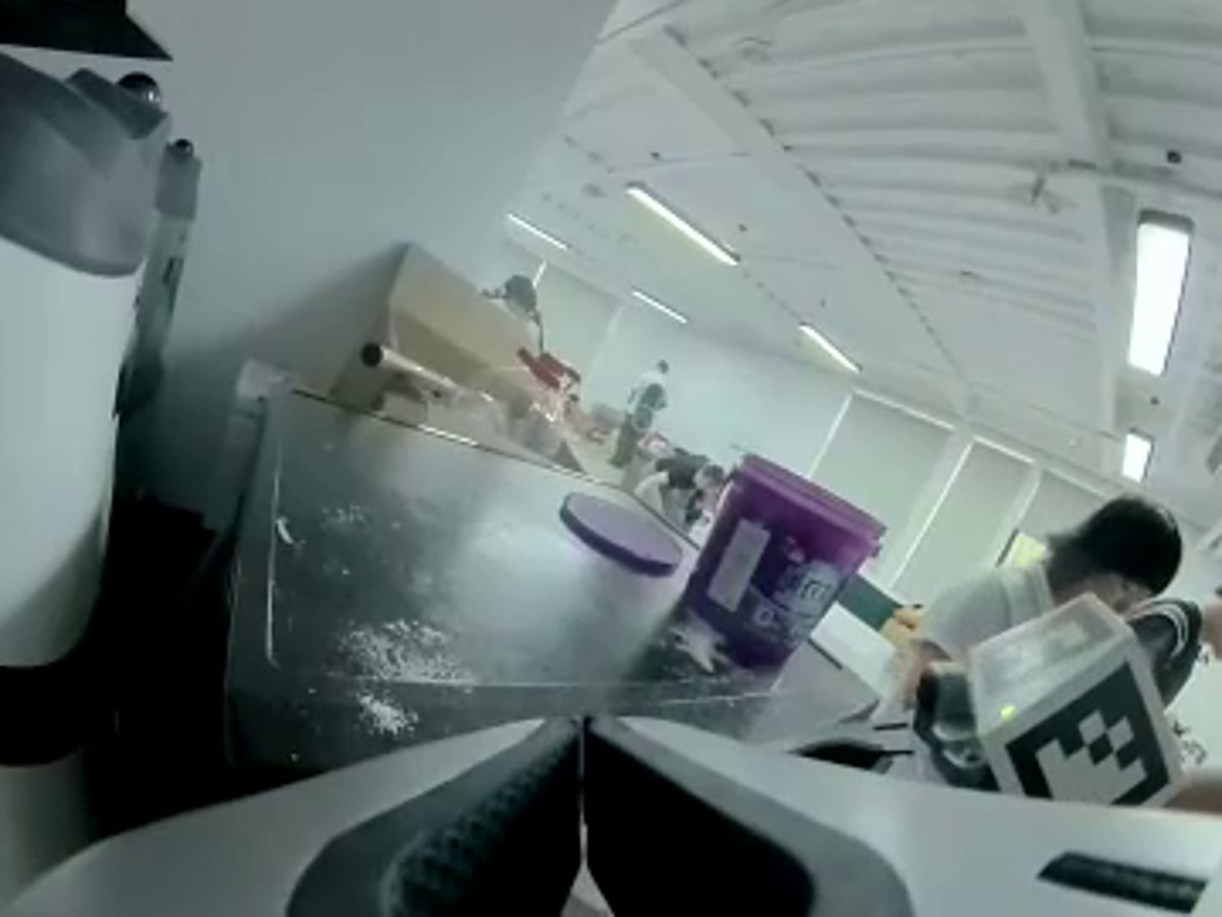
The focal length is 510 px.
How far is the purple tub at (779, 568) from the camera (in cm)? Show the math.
Physical span: about 13.4 cm
Edges: (706, 535), (831, 604)
Apparent span = sqrt((831 - 706)^2 + (604 - 535)^2) = 143 px
Distance = focal length * physical span / apparent span = 510 * 13.4 / 143 = 47.8 cm
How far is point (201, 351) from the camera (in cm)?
121.3
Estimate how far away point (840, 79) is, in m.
1.756
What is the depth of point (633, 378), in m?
5.535
